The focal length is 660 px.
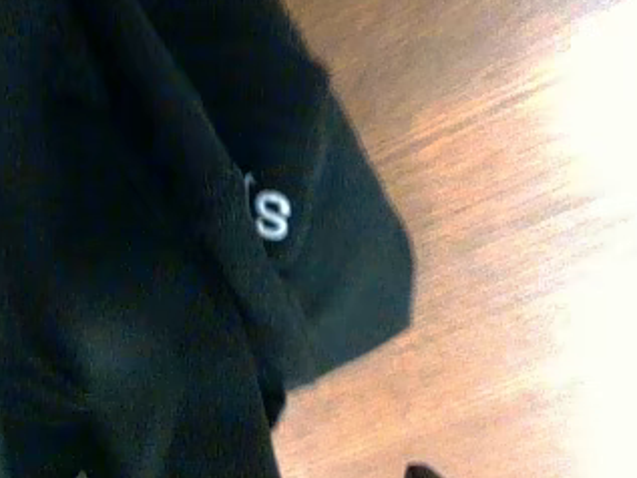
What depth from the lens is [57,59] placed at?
142 mm

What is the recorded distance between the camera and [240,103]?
0.17m

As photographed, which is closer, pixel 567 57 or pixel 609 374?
pixel 567 57

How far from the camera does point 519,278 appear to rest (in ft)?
0.74

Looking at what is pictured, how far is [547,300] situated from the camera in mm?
231

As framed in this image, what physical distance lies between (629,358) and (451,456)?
7.4 centimetres

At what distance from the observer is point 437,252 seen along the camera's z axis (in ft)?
0.72

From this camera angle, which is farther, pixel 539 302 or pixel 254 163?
pixel 539 302

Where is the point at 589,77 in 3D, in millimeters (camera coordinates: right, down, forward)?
(79, -47, 202)

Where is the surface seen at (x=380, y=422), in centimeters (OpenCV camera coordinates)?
(2.3, 6.9, 24.6)

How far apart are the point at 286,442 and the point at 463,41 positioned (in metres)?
0.15

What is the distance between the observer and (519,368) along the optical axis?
0.24 metres

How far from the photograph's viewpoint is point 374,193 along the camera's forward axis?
199mm

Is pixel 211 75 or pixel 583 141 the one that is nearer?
pixel 211 75

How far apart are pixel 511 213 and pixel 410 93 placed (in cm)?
5.3

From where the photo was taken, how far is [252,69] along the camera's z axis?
0.17m

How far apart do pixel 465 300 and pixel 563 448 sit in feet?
0.27
